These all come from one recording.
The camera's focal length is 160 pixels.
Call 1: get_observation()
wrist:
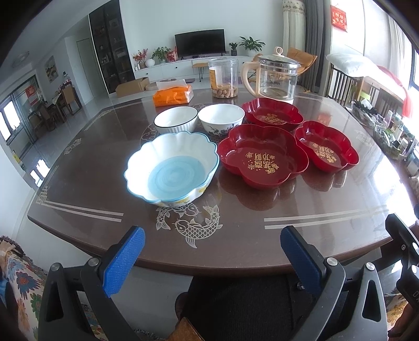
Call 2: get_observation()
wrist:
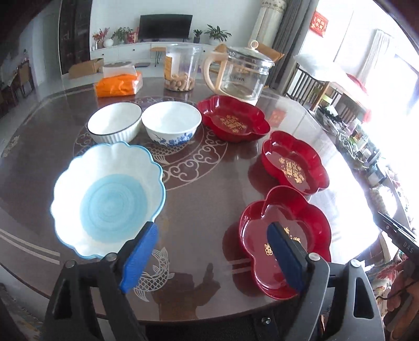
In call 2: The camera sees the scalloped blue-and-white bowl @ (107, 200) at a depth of 20.7 centimeters.
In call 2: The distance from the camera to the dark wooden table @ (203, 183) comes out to 27.2 centimeters.
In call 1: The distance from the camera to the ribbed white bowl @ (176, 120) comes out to 41.0 centimeters.
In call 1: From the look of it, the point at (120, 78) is 241.0 centimeters from the camera.
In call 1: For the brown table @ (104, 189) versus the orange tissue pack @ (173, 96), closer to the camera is the brown table.
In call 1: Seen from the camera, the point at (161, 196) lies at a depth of 28.0 centimeters.
